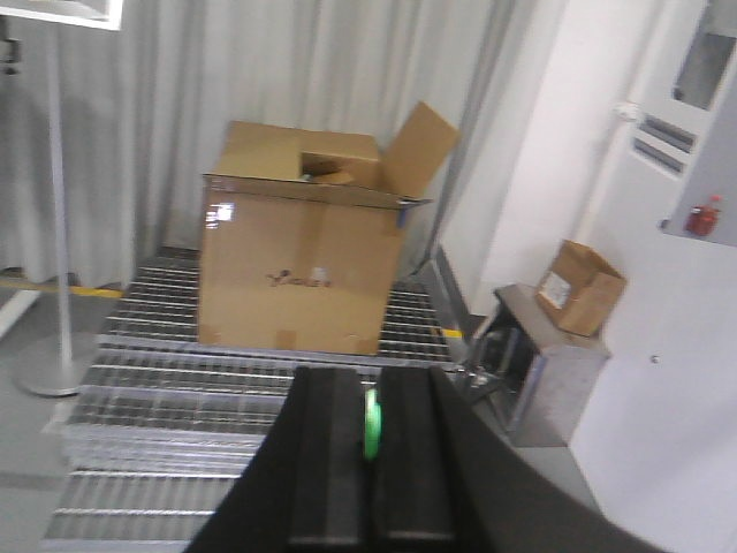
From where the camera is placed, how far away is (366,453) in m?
0.089

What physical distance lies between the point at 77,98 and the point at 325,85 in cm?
76.2

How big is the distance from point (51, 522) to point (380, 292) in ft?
2.967

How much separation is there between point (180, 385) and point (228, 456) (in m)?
0.224

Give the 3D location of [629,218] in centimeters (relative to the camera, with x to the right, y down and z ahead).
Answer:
(72.5, -11.4, 159.9)

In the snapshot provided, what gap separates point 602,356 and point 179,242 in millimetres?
1469

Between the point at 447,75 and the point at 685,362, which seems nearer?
the point at 685,362

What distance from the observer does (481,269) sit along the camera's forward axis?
2.058 m

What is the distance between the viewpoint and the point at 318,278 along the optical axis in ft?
4.810

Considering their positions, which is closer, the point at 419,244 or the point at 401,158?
the point at 401,158

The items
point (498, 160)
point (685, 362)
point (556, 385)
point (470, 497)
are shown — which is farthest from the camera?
point (498, 160)

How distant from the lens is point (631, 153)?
5.316 feet

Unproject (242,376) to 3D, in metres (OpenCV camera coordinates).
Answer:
(-0.337, 0.311, 1.517)

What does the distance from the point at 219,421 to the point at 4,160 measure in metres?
1.129

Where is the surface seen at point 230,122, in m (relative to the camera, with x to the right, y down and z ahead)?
(-0.456, -0.451, 1.883)

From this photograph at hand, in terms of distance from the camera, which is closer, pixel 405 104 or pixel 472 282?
pixel 405 104

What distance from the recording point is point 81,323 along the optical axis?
1.853 metres

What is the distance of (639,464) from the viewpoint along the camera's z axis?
1421mm

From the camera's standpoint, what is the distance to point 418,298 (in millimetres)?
1964

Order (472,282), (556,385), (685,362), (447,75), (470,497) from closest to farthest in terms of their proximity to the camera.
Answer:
(470,497) < (685,362) < (556,385) < (447,75) < (472,282)

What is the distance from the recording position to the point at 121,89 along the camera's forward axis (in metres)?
1.741

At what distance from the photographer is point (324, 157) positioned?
5.794ft

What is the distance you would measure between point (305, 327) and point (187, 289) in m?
0.479
